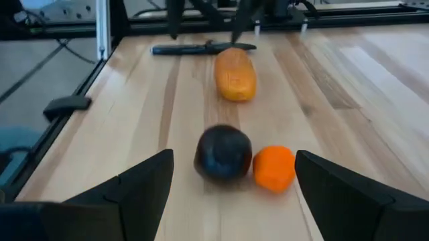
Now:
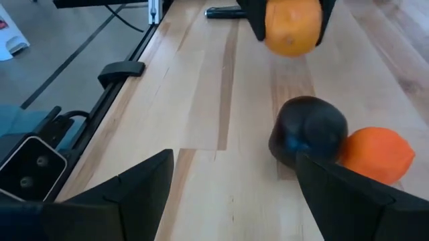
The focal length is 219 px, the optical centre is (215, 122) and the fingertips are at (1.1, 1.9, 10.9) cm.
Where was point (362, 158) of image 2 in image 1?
[263, 172]
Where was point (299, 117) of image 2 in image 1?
[213, 142]
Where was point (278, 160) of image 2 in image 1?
[202, 177]
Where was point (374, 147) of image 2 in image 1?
[271, 162]
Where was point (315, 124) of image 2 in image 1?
[225, 147]
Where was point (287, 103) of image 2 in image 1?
[205, 131]
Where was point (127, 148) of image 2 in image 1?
[71, 176]
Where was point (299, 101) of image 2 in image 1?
[214, 129]
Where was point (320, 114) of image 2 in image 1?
[229, 139]
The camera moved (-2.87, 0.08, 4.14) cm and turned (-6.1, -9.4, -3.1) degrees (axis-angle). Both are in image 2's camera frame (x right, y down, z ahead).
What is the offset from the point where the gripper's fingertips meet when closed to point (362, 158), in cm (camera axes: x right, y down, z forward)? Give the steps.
Match in image 1: (263, 172)
Lens distortion: small
Corrected for the turn = (263, 172) rotated by (6.1, 9.4, 3.1) degrees = (299, 153)
Parallax in x = 299 - 362 = -63 px
Pixels from centre = 299 - 215 = 84 px
Depth = (focal length × move right - pixels from centre × move ahead) / parallax = (219 × (-2.87) - 84 × 4.14) / (-63) = (-628.53 - 347.76) / (-63) = -976.29 / (-63) = 15.5 cm
Right of the camera = (x - centre x) × depth / focal length = (362 - 215) × 15.5 / 219 = 10.4 cm
Down from the camera = (y - centre y) × depth / focal length = (158 - 122) × 15.5 / 219 = 2.5 cm
Offset = (right, down, depth) - fingertips = (10.4, 2.5, 15.5) - (1.1, 1.9, 10.9) = (9.3, 0.6, 4.6) cm
Between the fingers? no
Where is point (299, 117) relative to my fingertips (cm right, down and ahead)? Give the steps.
Match in image 1: (213, 142)
Lens distortion: small
Corrected for the turn = (213, 142) rotated by (6.1, 9.4, 3.1) degrees = (249, 120)
Parallax in x = 249 - 299 = -50 px
Pixels from centre = 249 - 215 = 34 px
Depth = (focal length × move right - pixels from centre × move ahead) / parallax = (219 × (-2.87) - 34 × 4.14) / (-50) = (-628.53 - 140.76) / (-50) = -769.29 / (-50) = 15.4 cm
Right of the camera = (x - centre x) × depth / focal length = (299 - 215) × 15.4 / 219 = 5.9 cm
Down from the camera = (y - centre y) × depth / focal length = (117 - 122) × 15.4 / 219 = -0.4 cm
Offset = (right, down, depth) - fingertips = (5.9, -0.4, 15.4) - (1.1, 1.9, 10.9) = (4.8, -2.3, 4.5) cm
Between the fingers? no
